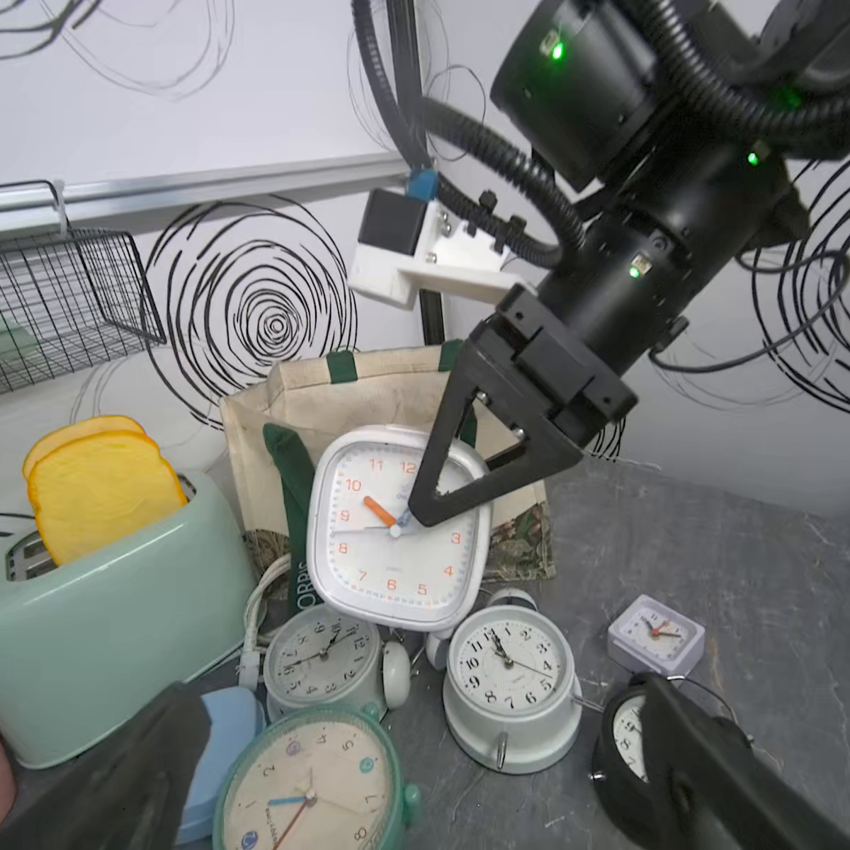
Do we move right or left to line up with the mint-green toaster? left
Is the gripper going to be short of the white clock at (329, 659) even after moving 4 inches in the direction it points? yes
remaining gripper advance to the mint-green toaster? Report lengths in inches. 8.0 inches
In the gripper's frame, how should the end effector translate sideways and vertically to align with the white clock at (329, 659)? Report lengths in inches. left by 3.2 inches; down by 10.8 inches
